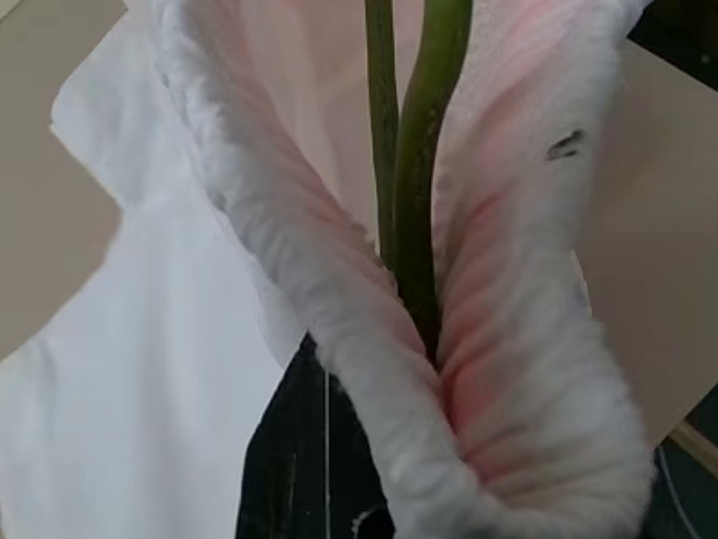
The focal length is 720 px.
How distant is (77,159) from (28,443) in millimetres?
158

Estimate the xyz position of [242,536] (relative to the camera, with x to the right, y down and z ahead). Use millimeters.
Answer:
(-11, 25, 66)

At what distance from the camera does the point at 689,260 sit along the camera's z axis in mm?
302

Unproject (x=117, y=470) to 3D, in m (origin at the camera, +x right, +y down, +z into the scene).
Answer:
(-0.097, 0.081, 0.287)

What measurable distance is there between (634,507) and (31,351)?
342 millimetres

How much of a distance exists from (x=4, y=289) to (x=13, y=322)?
2.2cm

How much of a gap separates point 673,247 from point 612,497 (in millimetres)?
261

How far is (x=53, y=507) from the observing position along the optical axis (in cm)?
31.8

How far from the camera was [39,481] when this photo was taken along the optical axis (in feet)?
1.06

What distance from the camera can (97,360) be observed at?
30.0 centimetres

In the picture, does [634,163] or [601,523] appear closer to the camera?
[601,523]

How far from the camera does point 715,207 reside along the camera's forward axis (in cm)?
30.9

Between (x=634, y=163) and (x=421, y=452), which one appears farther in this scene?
(x=634, y=163)

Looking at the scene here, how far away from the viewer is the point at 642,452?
7.1cm

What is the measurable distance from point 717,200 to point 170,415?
0.804 feet

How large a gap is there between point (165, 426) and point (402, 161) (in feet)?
0.74

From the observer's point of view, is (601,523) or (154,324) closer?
(601,523)

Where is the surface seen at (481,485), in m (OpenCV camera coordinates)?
(0.012, 0.021, 0.072)

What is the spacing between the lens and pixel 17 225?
39.3cm

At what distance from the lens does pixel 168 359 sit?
11.72 inches

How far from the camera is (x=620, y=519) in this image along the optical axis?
2.69 inches
